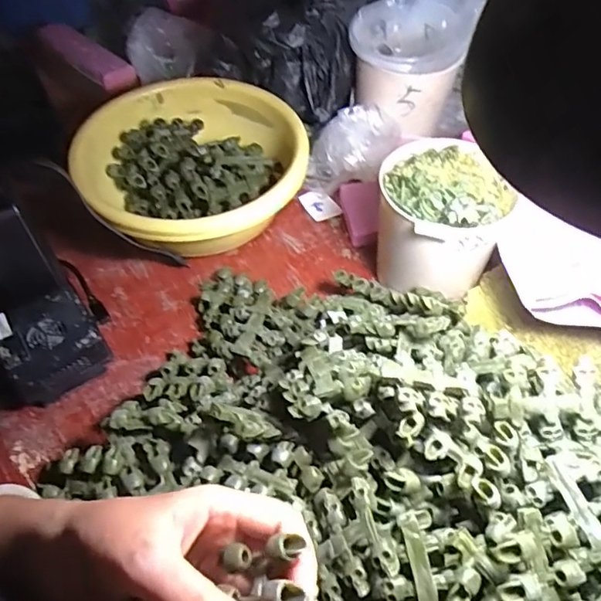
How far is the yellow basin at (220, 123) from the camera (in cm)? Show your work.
Opposite edges: (67, 166), (307, 166)
Real size ≈ 25.0 cm
Apparent size = 307 - 67 = 240 px
Focal length ≈ 540 px
Depth = focal length × real size / apparent size = 540 × 25.0 / 240 = 56.2 cm
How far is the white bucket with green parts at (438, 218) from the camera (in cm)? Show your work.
Opposite edges: (446, 138), (447, 298)
Real size ≈ 14.4 cm
Apparent size = √((447 - 446)² + (298 - 138)²) = 160 px
Depth = focal length × real size / apparent size = 540 × 14.4 / 160 = 48.6 cm
